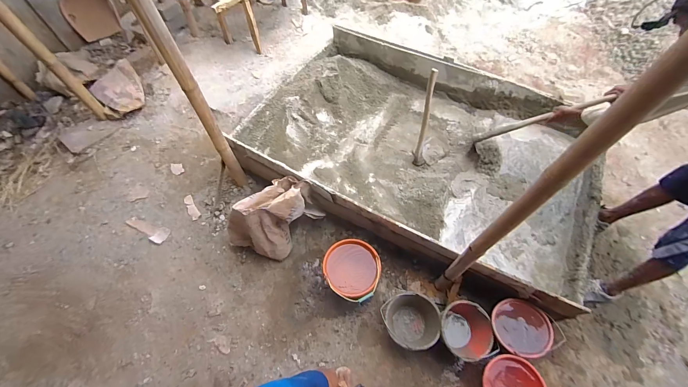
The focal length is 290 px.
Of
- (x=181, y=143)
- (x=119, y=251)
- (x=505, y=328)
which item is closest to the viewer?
(x=505, y=328)

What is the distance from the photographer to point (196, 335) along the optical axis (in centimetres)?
145.6

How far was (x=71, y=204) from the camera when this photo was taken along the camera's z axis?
178.1 cm

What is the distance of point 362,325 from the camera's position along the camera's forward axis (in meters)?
1.453

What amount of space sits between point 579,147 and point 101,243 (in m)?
2.181

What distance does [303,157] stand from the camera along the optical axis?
186.0cm

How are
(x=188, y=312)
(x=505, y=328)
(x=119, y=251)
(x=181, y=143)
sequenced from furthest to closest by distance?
(x=181, y=143)
(x=119, y=251)
(x=188, y=312)
(x=505, y=328)

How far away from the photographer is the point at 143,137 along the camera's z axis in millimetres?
2023

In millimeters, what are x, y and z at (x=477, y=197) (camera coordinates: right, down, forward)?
(759, 23, 1666)

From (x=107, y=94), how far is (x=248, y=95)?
1.026m

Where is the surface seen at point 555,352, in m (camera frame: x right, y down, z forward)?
(1.012, 0.760, 1.401)

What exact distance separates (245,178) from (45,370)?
1.298m

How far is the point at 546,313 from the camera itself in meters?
1.305

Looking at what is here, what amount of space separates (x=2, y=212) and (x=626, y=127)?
291.6 cm

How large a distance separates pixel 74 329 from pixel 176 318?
1.622 ft

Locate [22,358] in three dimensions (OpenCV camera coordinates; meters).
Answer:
(-1.560, 0.801, 1.420)

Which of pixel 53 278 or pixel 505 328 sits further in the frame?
pixel 53 278

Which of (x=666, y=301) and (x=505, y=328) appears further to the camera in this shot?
(x=666, y=301)

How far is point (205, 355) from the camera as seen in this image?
4.663 ft

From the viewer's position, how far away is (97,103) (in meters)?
2.060

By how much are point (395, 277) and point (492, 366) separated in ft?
1.817

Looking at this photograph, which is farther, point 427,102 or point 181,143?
point 181,143

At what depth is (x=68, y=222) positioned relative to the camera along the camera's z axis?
1.724 meters
